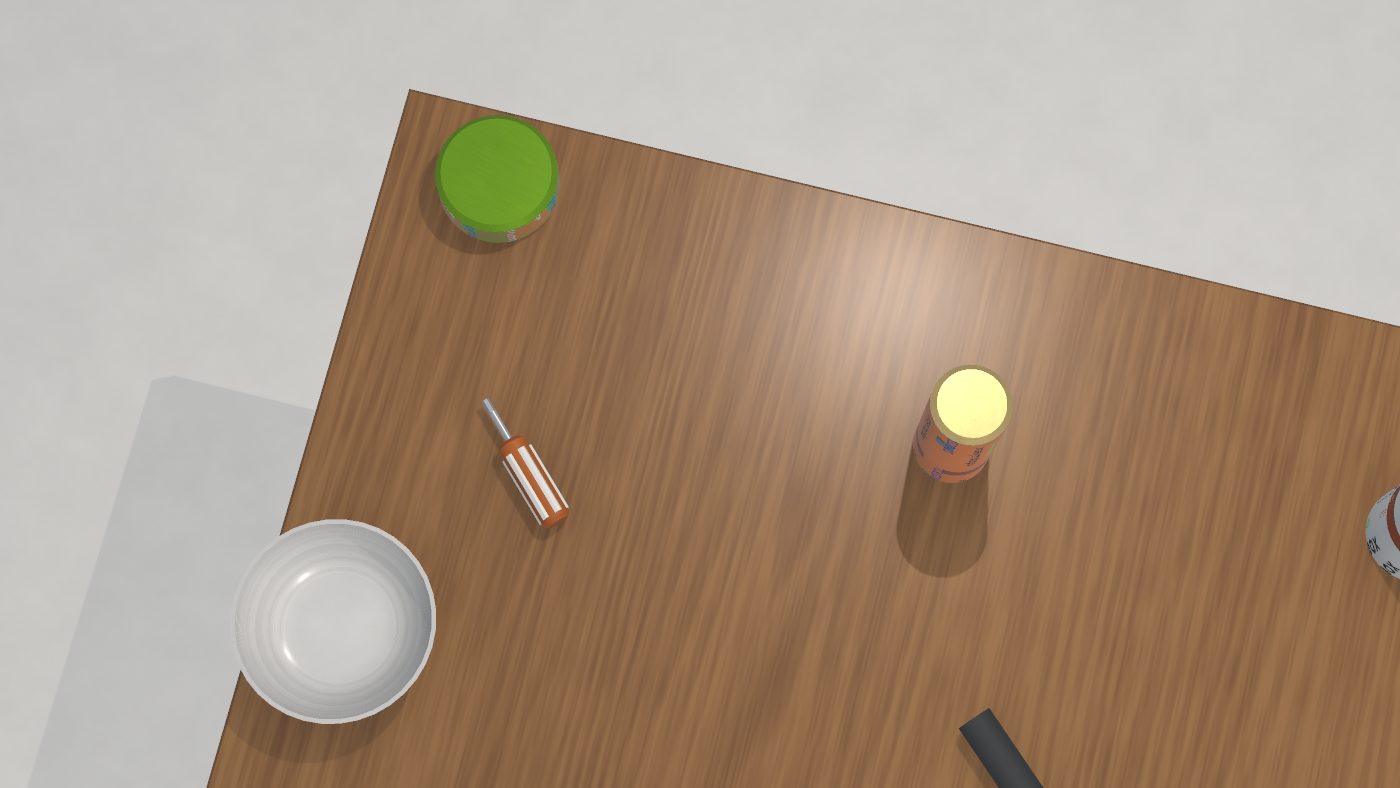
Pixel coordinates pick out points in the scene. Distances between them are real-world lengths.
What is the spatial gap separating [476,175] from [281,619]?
33.2 centimetres

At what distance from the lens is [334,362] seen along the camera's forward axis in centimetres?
177.2

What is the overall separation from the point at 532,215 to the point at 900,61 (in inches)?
32.76

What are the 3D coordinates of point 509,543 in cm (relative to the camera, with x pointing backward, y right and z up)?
(-174.4, -13.0, -10.2)

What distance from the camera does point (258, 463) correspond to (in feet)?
7.913

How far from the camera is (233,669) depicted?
2368 mm

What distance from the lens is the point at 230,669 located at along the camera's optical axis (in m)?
2.368

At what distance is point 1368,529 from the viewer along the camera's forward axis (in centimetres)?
173.6

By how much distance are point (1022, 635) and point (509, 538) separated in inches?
13.98

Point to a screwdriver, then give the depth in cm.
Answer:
(530, 475), 173.2 cm

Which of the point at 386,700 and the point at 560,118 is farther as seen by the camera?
the point at 560,118

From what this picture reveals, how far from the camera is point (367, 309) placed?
70.09 inches

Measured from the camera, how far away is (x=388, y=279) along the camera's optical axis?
178.5 centimetres

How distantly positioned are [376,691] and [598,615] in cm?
15.7

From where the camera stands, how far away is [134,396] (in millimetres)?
2426

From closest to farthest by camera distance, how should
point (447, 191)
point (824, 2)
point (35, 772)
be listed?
point (447, 191), point (35, 772), point (824, 2)

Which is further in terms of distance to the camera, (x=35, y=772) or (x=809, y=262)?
(x=35, y=772)

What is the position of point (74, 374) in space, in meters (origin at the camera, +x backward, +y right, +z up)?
(-2.430, -0.595, 0.019)

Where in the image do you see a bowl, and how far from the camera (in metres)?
[333, 621], 1.727 metres
